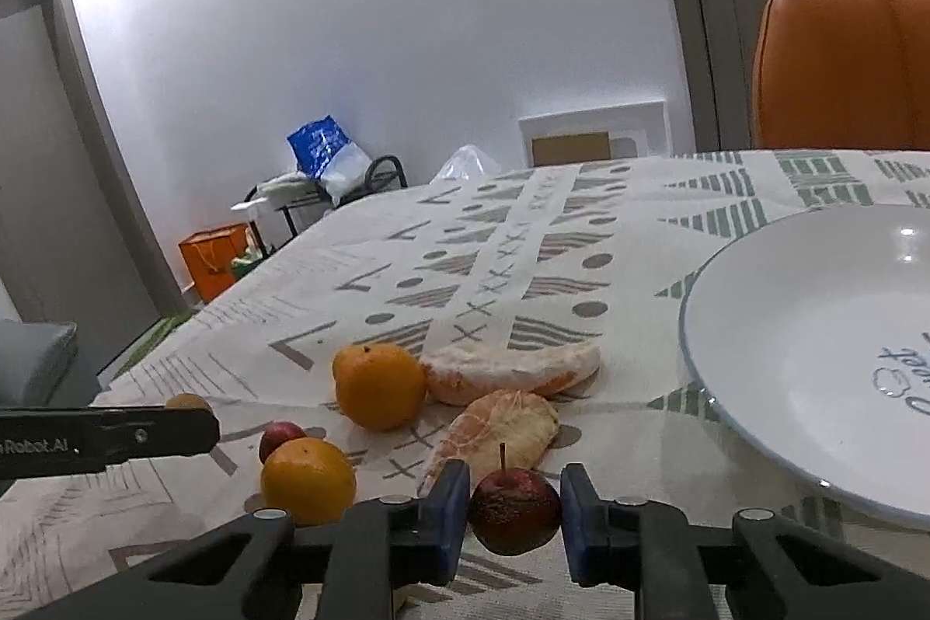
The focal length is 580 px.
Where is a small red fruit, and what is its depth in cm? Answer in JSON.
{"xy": [512, 511], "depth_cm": 11.6}
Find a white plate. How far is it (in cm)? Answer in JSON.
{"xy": [927, 364], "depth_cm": 20.3}
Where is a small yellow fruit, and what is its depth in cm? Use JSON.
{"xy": [305, 476], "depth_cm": 20.4}
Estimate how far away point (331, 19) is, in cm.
170.0
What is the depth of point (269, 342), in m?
0.357
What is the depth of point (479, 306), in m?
0.324
